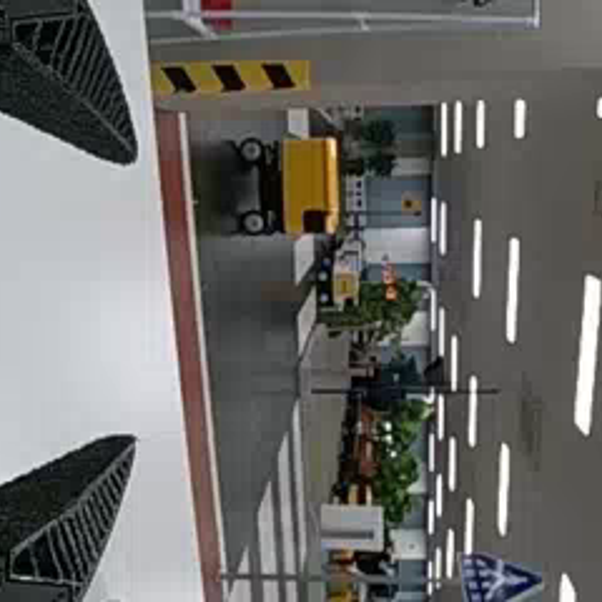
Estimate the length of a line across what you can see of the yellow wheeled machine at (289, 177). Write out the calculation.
Physical size ≈ 71.0 cm
Edge pixels: (289, 141), (289, 234)
Size in the image = 234 - 141 = 93 px
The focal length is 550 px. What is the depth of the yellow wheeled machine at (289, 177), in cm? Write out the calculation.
Depth = focal length * physical size / size in the image = 550 * 71.0 / 93 = 419.9 cm
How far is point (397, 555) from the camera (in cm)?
766.5
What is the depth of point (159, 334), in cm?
61.0
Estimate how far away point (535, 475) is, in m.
5.709
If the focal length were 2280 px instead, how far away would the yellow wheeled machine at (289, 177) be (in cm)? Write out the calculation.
Depth = focal length * physical size / size in the image = 2280 * 71.0 / 93 = 1740.6 cm
